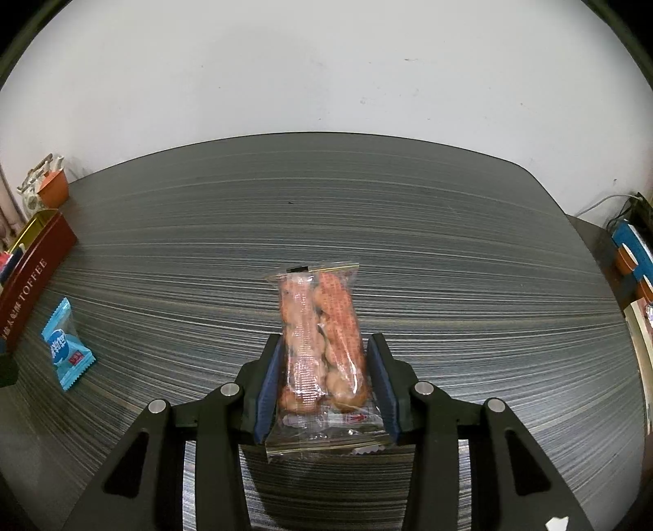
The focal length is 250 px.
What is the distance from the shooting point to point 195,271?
0.168 metres

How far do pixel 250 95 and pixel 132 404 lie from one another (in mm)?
395

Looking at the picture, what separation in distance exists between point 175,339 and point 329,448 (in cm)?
11.1

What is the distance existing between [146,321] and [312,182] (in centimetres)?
19.4

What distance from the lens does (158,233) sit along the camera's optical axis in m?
0.197

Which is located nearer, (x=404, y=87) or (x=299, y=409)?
(x=299, y=409)

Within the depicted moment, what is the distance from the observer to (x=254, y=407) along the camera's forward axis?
69 mm

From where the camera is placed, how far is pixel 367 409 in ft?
0.297

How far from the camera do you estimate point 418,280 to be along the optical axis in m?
0.162

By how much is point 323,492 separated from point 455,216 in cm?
23.4

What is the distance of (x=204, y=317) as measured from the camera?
0.144 meters

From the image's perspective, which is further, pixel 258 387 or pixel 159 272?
pixel 159 272

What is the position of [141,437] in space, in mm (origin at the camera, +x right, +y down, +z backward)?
(-54, 47, -47)

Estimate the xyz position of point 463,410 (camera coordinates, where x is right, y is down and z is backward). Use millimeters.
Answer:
(45, 44, -65)

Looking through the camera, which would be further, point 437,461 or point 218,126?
point 218,126

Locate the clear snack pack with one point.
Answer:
[323,343]

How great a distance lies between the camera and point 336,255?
0.175 metres

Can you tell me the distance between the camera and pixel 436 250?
7.07 inches
